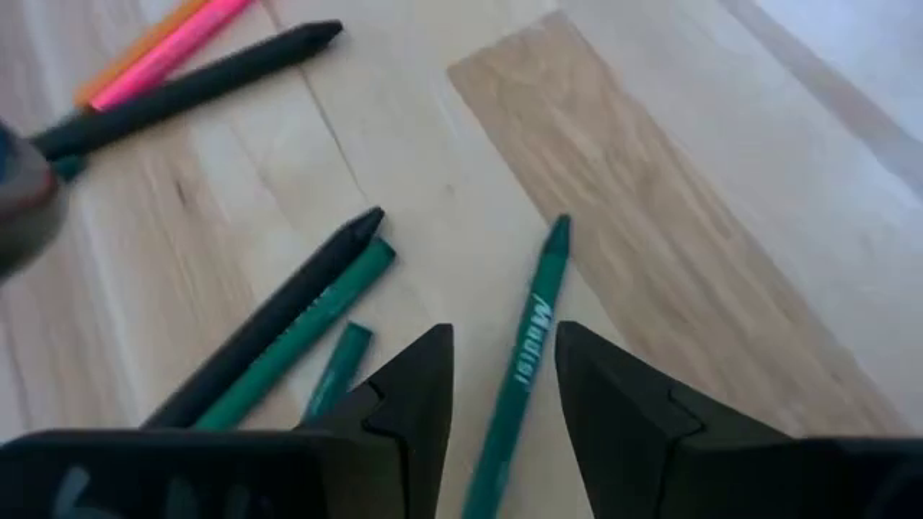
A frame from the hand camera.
Question: Which way, and how far, should the hand shift sideways to be centered on the green pen at (545,273), in centimetres? Digits only. Positive means right.
Answer: 1.2

Question: How far forward must the end effector still travel before its fingertips come level with the green pen at (545,273), in centimetres? Digits only.
Answer: 2.3

Question: In the wrist camera, up or down from the end effector centerline, how far is the green pen at (545,273), in centimetres? Digits only. Count up as positive.
Answer: 0.9

